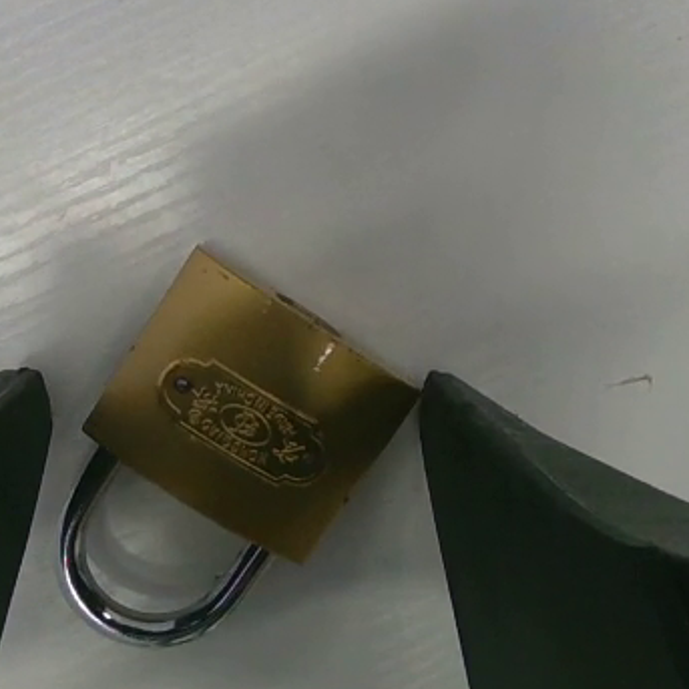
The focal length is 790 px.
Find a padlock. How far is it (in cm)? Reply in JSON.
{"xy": [240, 404], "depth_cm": 13.9}
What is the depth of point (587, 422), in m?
0.155
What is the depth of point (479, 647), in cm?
10.9
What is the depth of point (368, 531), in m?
0.158
